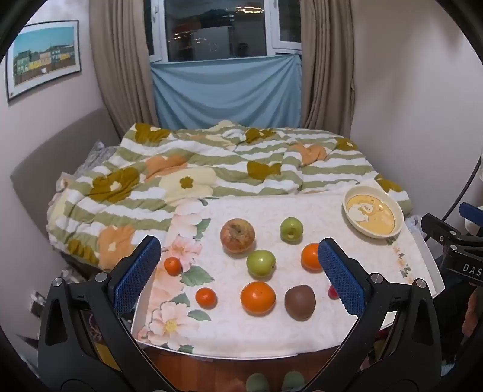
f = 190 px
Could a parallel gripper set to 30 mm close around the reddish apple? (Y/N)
N

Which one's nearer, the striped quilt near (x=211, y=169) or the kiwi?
The kiwi

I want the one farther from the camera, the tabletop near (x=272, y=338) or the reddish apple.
The reddish apple

